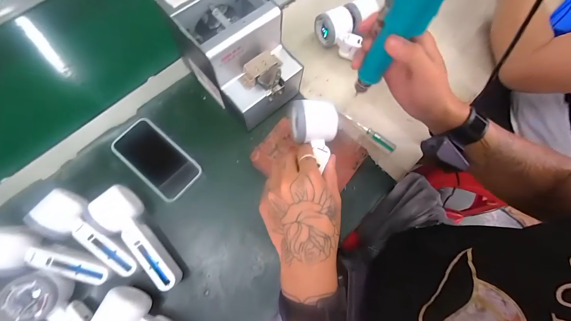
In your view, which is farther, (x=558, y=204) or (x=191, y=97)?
(x=191, y=97)

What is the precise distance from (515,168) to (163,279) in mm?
498

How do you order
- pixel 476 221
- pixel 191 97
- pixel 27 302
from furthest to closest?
pixel 476 221 → pixel 191 97 → pixel 27 302

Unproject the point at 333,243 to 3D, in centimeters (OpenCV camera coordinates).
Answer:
(4.9, 8.5, 25.8)

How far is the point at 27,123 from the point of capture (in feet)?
2.272

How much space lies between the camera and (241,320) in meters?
0.354

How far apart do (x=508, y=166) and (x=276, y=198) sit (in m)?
0.325

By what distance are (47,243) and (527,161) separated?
665 millimetres

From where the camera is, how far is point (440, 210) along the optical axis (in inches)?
21.99

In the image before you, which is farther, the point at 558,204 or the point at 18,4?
the point at 18,4

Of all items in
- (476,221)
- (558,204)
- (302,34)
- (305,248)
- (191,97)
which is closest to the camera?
(305,248)

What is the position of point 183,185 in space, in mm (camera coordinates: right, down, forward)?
(-163, 39, 400)

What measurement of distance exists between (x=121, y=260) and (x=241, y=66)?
1.049ft

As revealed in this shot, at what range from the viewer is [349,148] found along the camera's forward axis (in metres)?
0.409

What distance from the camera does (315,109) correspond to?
330 mm

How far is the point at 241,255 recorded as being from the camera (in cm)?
38.2

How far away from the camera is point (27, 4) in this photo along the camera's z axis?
533 mm

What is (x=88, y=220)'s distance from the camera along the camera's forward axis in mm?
344

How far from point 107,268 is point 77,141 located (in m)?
0.222

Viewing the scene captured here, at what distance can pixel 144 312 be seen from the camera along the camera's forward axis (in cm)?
32.3

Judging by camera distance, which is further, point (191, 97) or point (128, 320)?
point (191, 97)

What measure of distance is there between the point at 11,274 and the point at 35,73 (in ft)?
1.897

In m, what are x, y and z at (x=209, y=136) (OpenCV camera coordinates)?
(-0.131, -0.041, 0.437)
